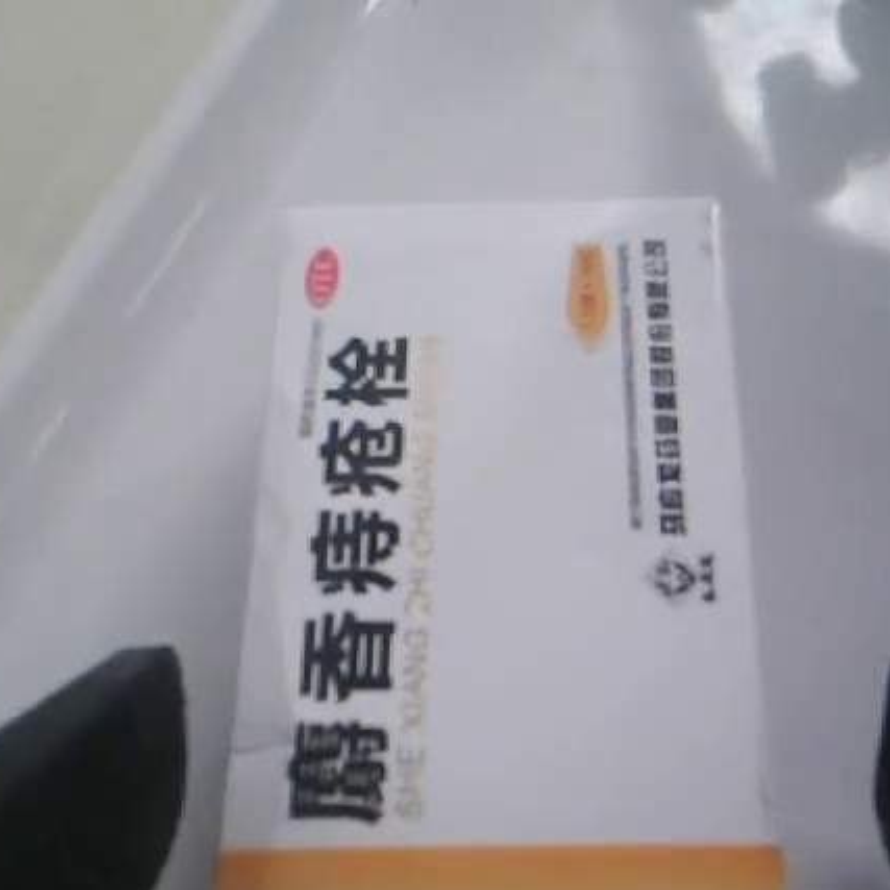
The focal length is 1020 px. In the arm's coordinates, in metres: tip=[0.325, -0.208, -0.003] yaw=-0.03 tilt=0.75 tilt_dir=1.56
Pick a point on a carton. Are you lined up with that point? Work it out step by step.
Carton: pixel (499, 605)
Where the gripper would land if it went straight down: (548, 727)
Error right in the image ≈ -0.005 m
Error up in the image ≈ 0.013 m
Image right, in the arm's axes = (cos(yaw), sin(yaw)) = (cos(-0.03), sin(-0.03)) = (1.000, -0.030)
Image up, in the arm's axes = (-sin(yaw), cos(yaw)) = (0.030, 1.000)
Move = error right × image right + error up × image up = -0.005 × (1.000, -0.030) + 0.013 × (0.030, 1.000) = (-0.005, 0.013) m
New position = tip + move = (0.325, -0.208) + (-0.005, 0.013) = (0.320, -0.195) m
Distance to move = √((-0.005)² + 0.013²) = 0.014 m
Lined up (within 0.02 m)? 0.014 < 0.02, so yes
